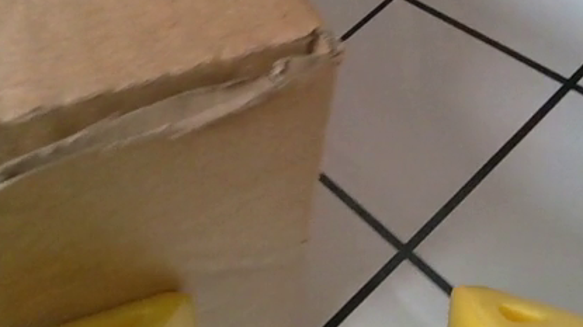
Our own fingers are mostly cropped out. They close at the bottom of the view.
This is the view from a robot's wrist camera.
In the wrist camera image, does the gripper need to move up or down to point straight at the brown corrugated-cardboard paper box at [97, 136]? up
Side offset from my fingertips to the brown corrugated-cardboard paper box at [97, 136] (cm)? left 2.6
